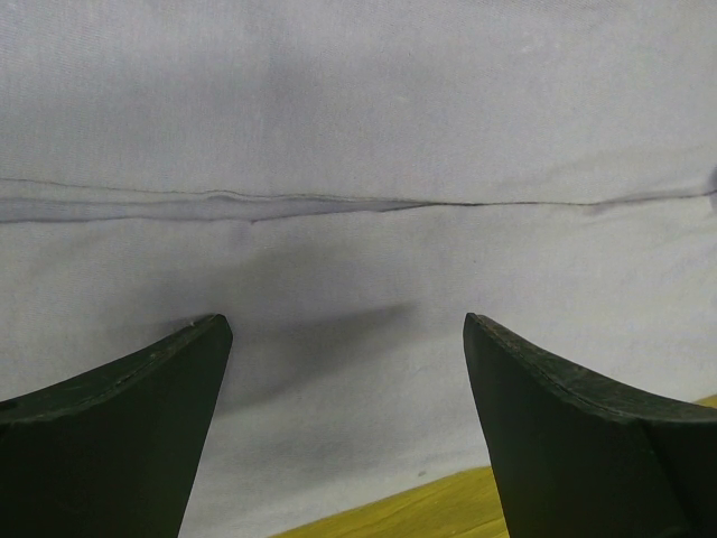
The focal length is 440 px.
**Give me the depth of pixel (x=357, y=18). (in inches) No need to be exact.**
6 inches

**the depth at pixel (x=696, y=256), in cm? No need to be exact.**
21 centimeters

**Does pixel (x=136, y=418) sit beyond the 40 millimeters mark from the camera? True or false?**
true

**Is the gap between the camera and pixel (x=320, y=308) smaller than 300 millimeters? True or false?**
true

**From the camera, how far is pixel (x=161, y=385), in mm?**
102 millimeters

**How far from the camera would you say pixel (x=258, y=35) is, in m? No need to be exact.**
0.13 meters

